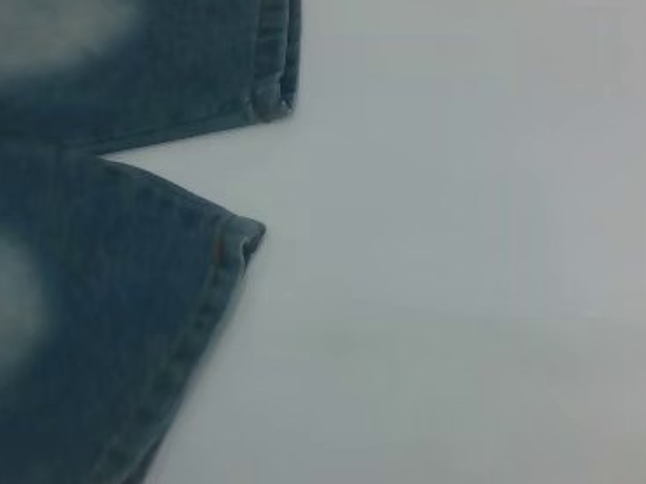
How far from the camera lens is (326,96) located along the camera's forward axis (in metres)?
0.551

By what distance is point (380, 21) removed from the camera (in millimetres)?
580

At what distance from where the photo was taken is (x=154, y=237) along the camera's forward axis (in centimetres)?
50.3

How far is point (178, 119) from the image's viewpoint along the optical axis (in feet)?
1.797

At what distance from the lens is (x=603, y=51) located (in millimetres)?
557

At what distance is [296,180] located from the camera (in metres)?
0.521

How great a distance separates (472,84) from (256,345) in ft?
0.599

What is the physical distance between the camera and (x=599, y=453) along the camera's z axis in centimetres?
43.0

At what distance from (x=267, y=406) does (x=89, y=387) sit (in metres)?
0.079

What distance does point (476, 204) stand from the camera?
1.657 ft

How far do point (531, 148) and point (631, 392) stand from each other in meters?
0.134

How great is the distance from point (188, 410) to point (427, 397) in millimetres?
102

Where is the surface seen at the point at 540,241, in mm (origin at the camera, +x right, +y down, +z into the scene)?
(98, 0, 491)

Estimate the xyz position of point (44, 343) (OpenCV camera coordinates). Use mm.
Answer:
(-126, 46, 472)

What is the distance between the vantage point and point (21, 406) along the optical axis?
0.453m

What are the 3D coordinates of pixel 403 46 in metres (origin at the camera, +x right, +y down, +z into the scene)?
(0.041, -0.102, 0.568)

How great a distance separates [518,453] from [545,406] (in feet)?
0.081

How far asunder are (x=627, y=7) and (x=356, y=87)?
0.483ft
